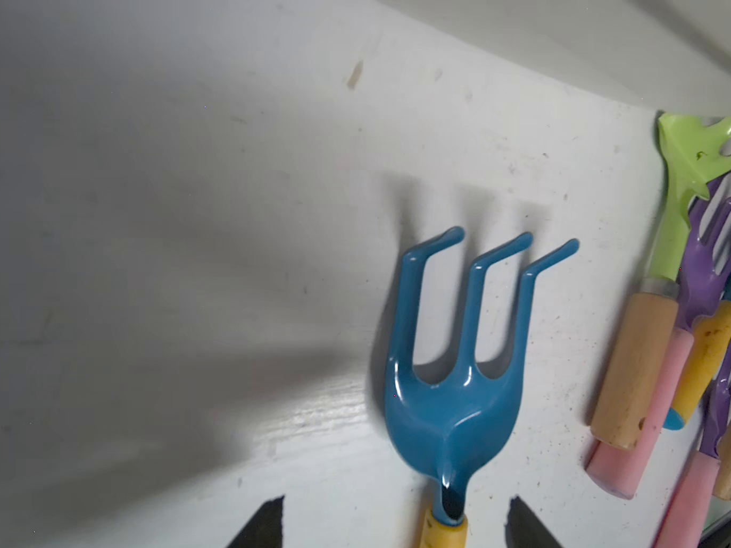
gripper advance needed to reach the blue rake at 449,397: 0.048 metres
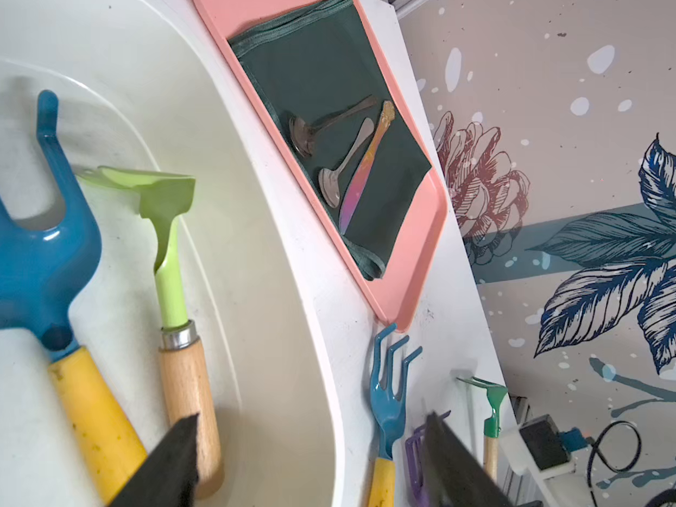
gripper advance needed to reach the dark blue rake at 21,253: 0.081 metres
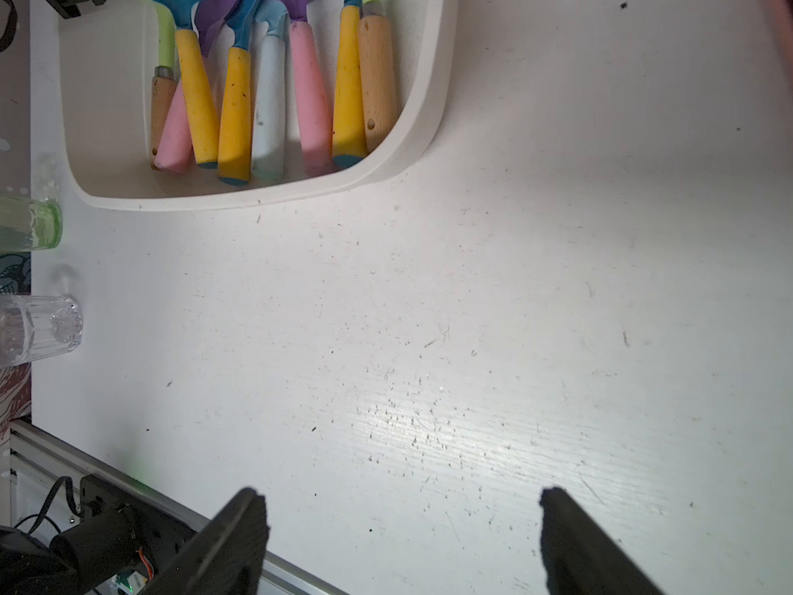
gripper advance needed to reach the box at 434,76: 0.151 metres
